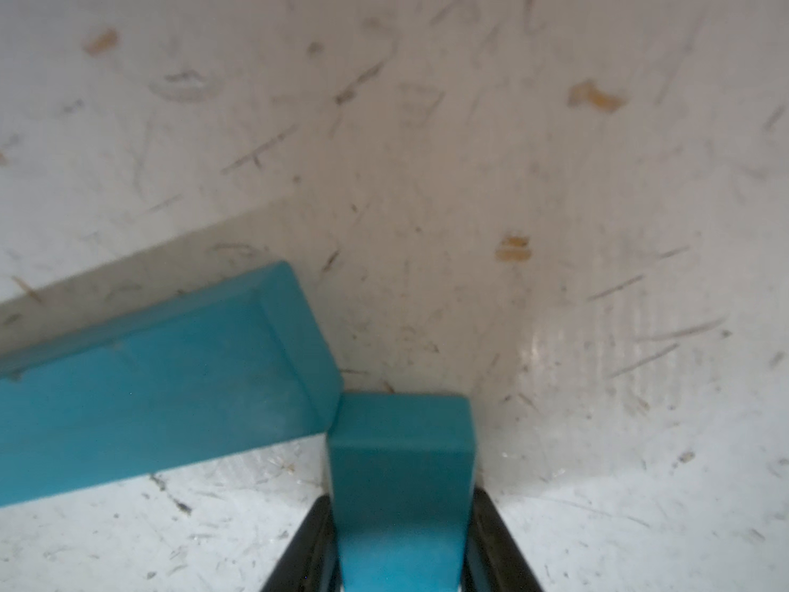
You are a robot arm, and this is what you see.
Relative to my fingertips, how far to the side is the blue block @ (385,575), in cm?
0.1 to the left
